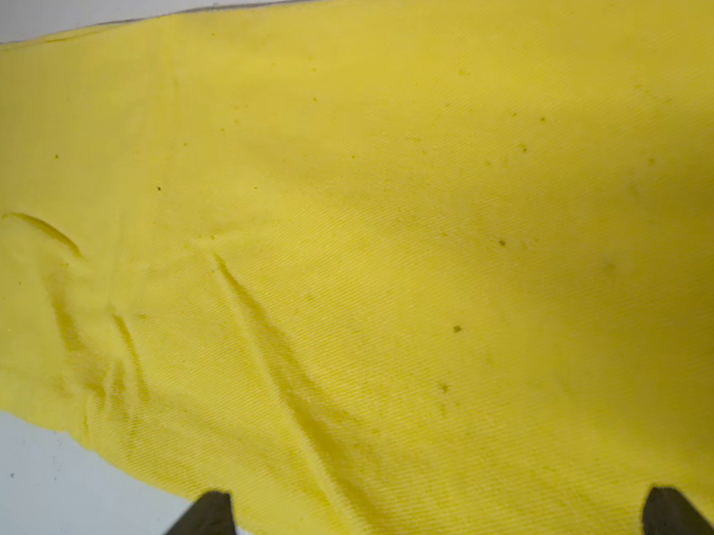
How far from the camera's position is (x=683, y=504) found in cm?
9.6

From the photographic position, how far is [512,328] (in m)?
0.19

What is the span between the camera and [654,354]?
164 mm

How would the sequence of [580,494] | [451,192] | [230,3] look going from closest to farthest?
[580,494] < [451,192] < [230,3]

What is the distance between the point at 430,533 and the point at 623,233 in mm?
112

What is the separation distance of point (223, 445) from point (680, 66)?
223mm

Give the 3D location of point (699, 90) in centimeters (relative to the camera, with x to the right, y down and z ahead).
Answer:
(10.8, -5.2, 16.4)

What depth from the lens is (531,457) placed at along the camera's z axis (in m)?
0.18

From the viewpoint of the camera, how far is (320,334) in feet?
0.77

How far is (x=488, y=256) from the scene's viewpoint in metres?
0.20

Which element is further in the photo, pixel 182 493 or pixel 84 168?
pixel 84 168

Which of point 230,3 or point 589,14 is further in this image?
point 230,3

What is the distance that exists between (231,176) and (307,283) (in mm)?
71

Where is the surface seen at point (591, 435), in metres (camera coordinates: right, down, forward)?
(0.073, 0.047, 0.173)

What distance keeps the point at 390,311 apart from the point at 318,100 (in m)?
0.10

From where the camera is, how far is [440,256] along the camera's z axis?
208 millimetres

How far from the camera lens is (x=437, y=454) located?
0.20 meters

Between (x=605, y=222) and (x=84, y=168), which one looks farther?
(x=84, y=168)

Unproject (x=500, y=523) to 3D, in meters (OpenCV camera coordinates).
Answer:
(0.047, 0.075, 0.185)

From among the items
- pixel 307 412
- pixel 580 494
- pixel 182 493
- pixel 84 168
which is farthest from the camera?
pixel 84 168

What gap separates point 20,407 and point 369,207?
23.9cm

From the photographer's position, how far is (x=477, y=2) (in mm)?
215

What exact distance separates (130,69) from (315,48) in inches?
5.46
